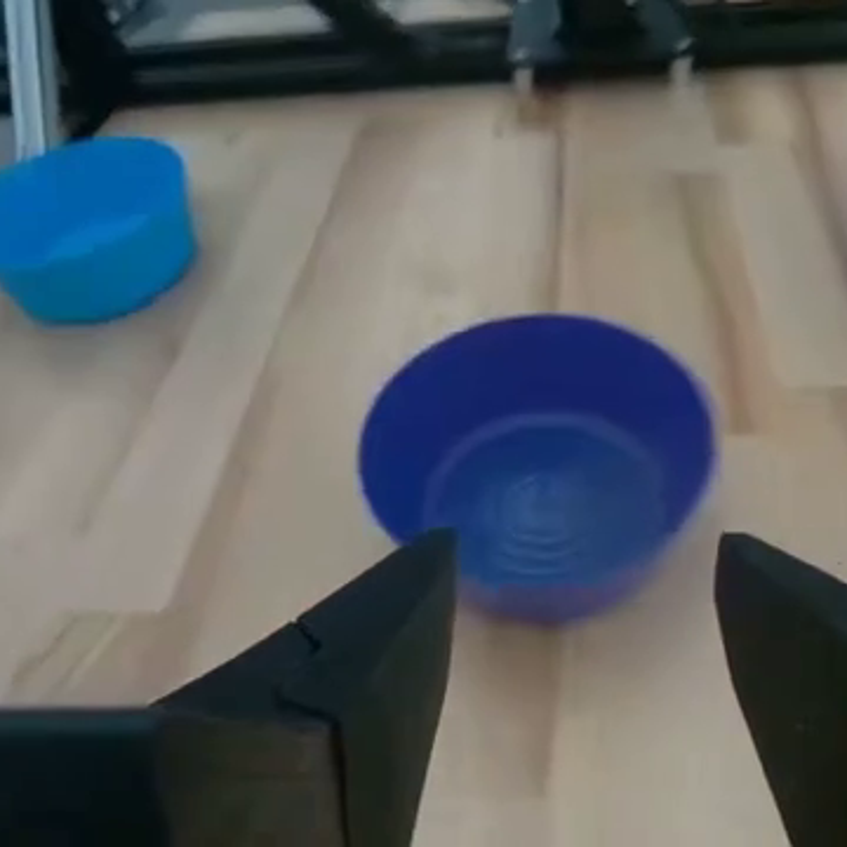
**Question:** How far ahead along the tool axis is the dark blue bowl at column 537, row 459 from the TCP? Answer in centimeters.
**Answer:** Around 19 cm to go.

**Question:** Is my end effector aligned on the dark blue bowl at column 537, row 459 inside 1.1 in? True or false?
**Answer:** false

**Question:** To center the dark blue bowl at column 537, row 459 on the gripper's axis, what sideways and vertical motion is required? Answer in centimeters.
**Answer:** Move 1 cm to the left and 6 cm down.

